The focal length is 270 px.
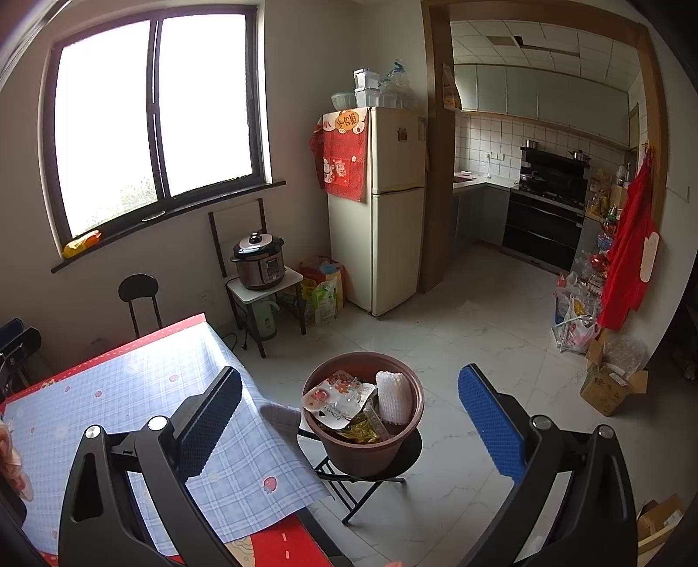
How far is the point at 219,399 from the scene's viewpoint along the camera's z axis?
0.300ft

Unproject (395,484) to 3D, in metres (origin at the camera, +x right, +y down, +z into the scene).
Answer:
(0.200, 0.807, 0.891)

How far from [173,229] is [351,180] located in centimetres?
107.4

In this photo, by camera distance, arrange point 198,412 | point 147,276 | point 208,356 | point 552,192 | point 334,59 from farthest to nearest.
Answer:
point 552,192
point 334,59
point 147,276
point 208,356
point 198,412

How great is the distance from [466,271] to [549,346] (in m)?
1.15

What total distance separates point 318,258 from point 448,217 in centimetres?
107.2

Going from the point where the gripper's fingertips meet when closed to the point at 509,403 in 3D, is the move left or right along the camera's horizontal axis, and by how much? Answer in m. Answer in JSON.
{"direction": "right", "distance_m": 0.058}

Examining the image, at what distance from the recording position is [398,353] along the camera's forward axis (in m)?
1.57

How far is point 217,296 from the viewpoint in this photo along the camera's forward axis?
5.291 ft

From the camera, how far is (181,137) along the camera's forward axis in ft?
3.87

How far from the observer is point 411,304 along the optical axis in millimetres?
2001

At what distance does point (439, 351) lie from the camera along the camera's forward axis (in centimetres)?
155.9

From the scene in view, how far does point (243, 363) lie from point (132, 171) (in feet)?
4.46

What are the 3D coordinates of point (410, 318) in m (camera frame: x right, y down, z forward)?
(0.446, 0.198, 1.864)

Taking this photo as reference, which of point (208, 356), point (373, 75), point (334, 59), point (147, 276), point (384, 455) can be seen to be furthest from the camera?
point (334, 59)

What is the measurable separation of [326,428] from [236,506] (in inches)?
9.75

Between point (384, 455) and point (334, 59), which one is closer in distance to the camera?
point (384, 455)

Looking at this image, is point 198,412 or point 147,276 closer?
point 198,412

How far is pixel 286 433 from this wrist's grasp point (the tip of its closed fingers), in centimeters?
41.8

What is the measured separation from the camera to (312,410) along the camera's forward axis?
1.644ft

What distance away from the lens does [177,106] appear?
3.487ft

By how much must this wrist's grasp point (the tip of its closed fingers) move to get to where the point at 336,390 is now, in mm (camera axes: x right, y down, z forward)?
(-26, 185, 435)

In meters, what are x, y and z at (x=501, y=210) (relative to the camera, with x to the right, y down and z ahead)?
(1.740, -0.904, 2.571)

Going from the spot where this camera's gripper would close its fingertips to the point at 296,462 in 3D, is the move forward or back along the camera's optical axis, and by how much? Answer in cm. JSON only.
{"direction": "forward", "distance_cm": 23.1}

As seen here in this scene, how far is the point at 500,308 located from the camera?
1.89m

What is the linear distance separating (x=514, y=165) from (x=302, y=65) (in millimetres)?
2751

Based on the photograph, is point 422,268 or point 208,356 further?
point 422,268
